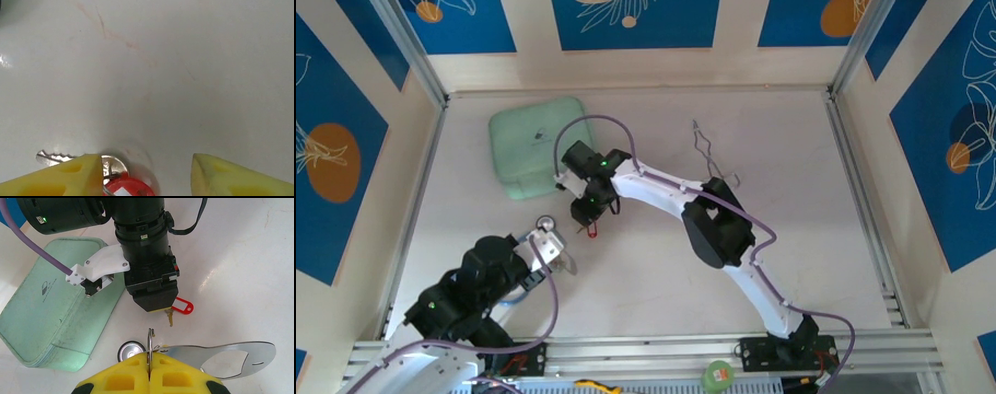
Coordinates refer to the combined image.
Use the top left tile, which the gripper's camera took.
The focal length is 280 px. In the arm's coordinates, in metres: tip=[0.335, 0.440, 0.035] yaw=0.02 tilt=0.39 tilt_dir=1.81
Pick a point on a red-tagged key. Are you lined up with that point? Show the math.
Red-tagged key: at (114, 168)
Spot straight below the gripper: (151, 148)
Gap right in the picture ≈ -0.015 m
Gap up in the picture ≈ -0.009 m
Picture right, in the arm's axes = (cos(yaw), sin(yaw)) = (cos(0.02), sin(0.02)) = (1.000, 0.020)
Picture up, in the arm's axes = (-sin(yaw), cos(yaw)) = (-0.020, 1.000)
Move = gap right · picture right + gap up · picture up = -0.015 · (1.000, 0.020) + (-0.009) · (-0.020, 1.000) = (-0.015, -0.009) m
Goal = tip + move = (0.335, 0.440) + (-0.015, -0.009) = (0.320, 0.431) m
Distance to move = √((-0.015)² + (-0.009)²) = 0.017 m
Lined up (within 0.02 m)? 0.017 < 0.02, so yes
